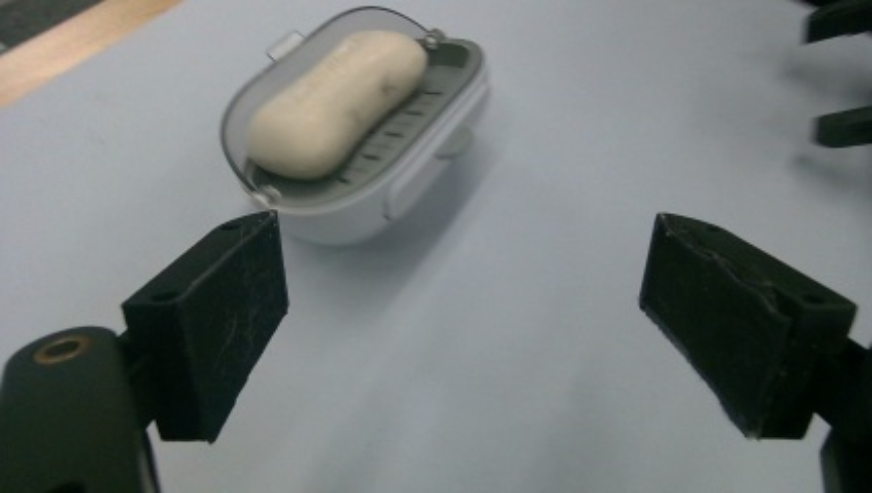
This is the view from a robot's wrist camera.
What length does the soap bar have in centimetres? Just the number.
8.5
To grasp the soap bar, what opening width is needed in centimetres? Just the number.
3.4
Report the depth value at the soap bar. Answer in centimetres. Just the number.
17.5
